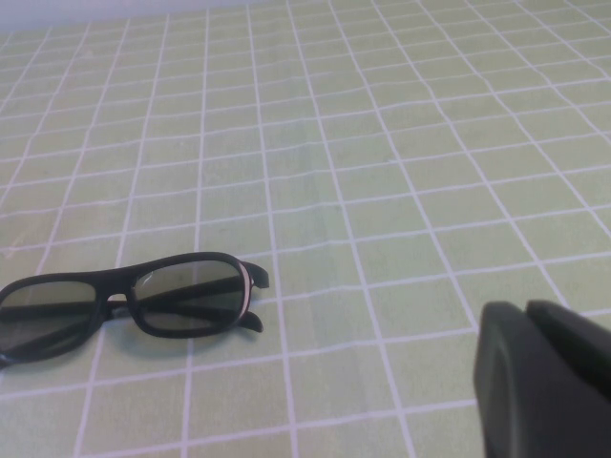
**Depth to the spot at pixel [160, 205], please.
[A] 2880 mm
[B] 1480 mm
[C] 391 mm
[D] 761 mm**
[C] 391 mm

**What's the camera's distance to the spot at pixel [391, 48]?
[A] 160 mm
[B] 301 mm
[C] 1058 mm
[D] 564 mm**
[D] 564 mm

**Guess how far the spot at pixel [209, 228] is from the lens.
[A] 730 mm
[B] 367 mm
[C] 1454 mm**
[B] 367 mm

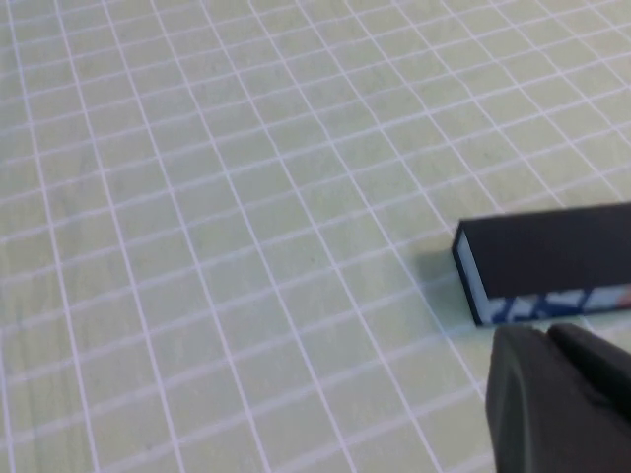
**Depth to the spot at pixel [549, 213], please.
[A] 422 mm
[B] 872 mm**
[A] 422 mm

**What's the camera's distance to the spot at pixel [309, 64]?
[A] 1574 mm
[B] 953 mm
[C] 349 mm
[D] 577 mm**
[D] 577 mm

**Guess how far the spot at pixel [487, 346] is from the lens.
[A] 694 mm
[B] 239 mm
[C] 408 mm**
[C] 408 mm

